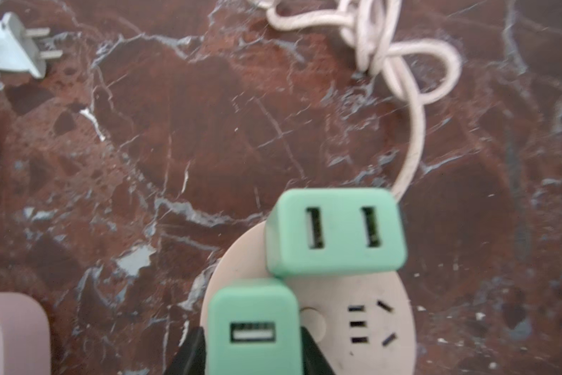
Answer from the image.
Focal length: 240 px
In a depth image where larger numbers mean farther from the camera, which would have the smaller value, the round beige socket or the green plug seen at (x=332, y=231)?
the green plug
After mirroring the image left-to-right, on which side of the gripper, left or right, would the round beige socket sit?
left
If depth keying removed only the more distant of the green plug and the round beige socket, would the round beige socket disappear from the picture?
yes
